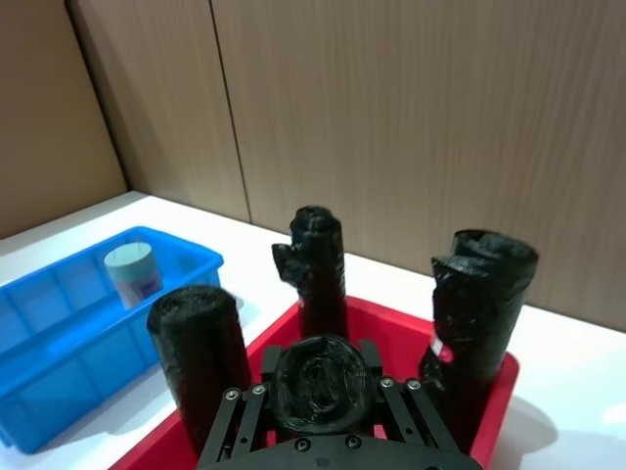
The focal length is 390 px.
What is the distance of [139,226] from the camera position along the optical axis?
1.684 feet

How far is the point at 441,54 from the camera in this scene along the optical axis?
366 millimetres

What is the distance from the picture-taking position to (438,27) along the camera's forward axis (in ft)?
1.17

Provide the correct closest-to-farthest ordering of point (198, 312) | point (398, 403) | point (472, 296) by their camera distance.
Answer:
1. point (398, 403)
2. point (198, 312)
3. point (472, 296)

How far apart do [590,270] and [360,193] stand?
10.16 inches

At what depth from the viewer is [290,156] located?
543mm

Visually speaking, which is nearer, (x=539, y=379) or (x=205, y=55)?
(x=539, y=379)

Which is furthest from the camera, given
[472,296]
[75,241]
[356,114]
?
[75,241]

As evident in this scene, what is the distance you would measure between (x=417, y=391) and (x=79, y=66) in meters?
0.86

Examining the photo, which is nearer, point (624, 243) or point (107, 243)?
point (624, 243)

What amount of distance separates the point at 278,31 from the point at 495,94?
26.7 cm

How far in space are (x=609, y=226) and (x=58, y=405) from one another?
1.645 ft

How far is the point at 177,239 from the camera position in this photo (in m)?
0.47

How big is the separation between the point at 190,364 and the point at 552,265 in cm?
36.4

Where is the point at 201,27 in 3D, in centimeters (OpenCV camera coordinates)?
(-15.4, -29.3, 54.0)

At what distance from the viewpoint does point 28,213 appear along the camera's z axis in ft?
2.40

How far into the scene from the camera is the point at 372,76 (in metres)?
0.42

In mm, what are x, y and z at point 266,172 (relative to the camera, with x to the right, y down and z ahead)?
(-68, -95, 587)

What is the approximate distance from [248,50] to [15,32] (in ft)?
1.51

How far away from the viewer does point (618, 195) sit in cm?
32.8

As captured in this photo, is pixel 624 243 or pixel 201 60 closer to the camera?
pixel 624 243

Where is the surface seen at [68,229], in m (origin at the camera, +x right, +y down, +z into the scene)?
(-0.458, -0.011, 0.722)

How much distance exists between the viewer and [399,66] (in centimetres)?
39.5
